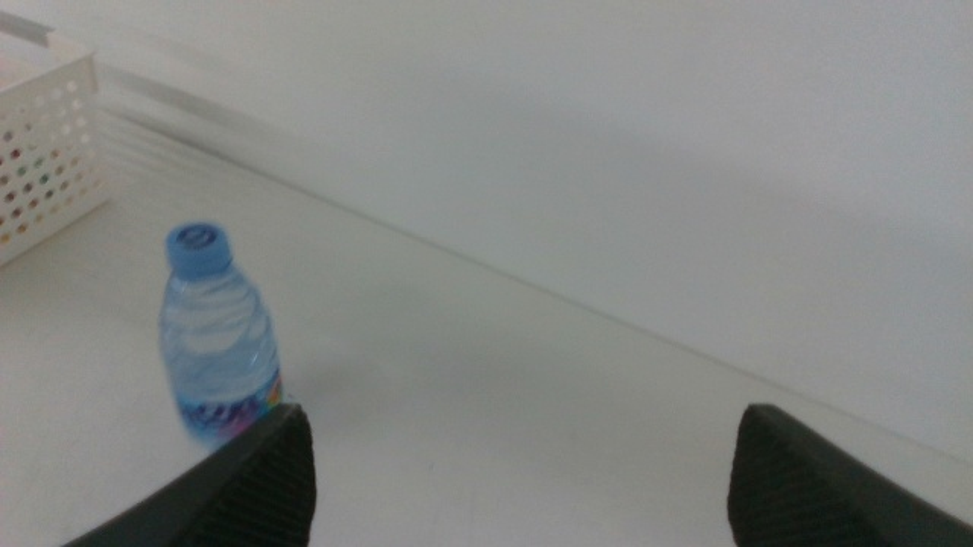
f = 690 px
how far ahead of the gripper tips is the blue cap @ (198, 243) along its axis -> 0.231 metres
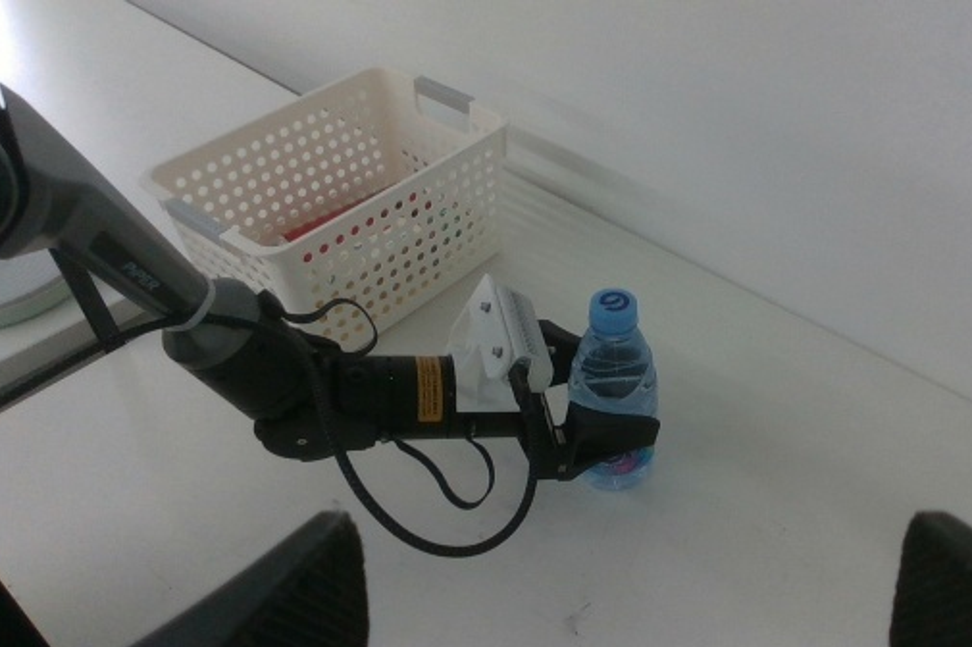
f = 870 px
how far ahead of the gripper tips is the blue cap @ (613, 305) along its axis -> 0.421 metres
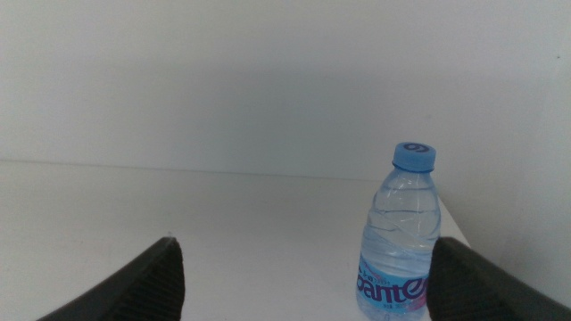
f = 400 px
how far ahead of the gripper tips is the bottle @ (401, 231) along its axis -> 0.187 metres
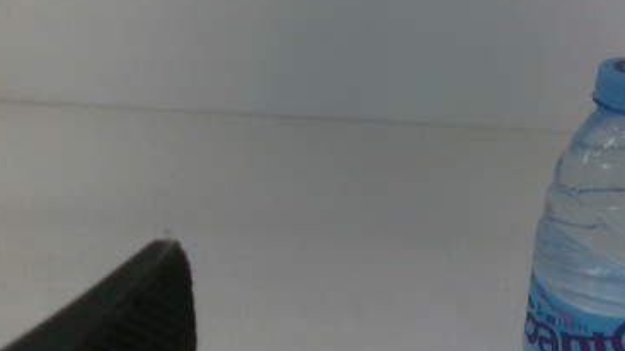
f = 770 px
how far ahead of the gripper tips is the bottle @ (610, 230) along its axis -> 0.186 metres
